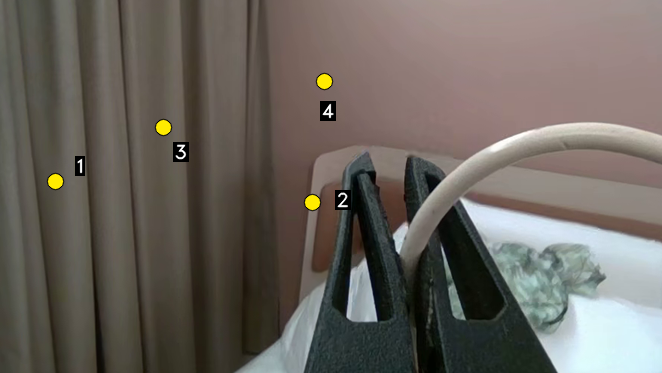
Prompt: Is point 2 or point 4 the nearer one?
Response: Point 2.

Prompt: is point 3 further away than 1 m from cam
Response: Yep.

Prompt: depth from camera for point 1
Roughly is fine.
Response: 1.5 m.

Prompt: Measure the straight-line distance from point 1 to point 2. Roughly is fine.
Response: 0.8 m.

